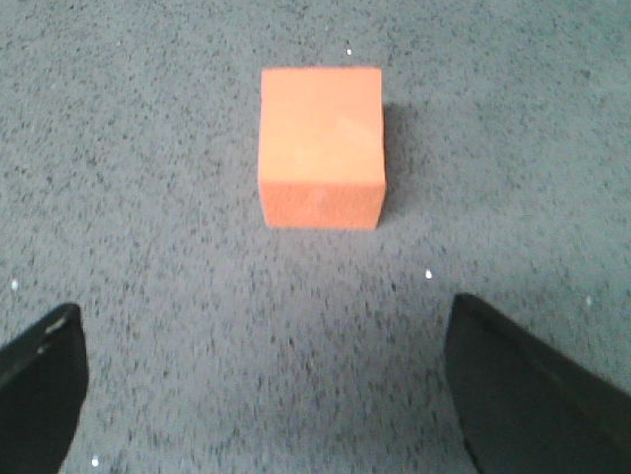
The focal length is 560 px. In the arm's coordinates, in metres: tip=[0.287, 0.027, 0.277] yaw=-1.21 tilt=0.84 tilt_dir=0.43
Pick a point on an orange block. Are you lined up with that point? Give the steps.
Orange block: at (321, 179)
Spot straight below the gripper: (307, 421)
Error right in the image ≈ 0.013 m
Error up in the image ≈ 0.094 m
Image right, in the arm's axes = (cos(yaw), sin(yaw)) = (cos(-1.21), sin(-1.21)) = (0.353, -0.936)
Image up, in the arm's axes = (-sin(yaw), cos(yaw)) = (0.936, 0.353)
Move = error right × image right + error up × image up = 0.013 × (0.353, -0.936) + 0.094 × (0.936, 0.353) = (0.093, 0.021) m
Target = tip + move = (0.287, 0.027) + (0.093, 0.021) = (0.380, 0.048) m
Length of the move = √(0.093² + 0.021²) = 0.095 m
Lined up (within 0.02 m)? 0.095 ≥ 0.02, so no
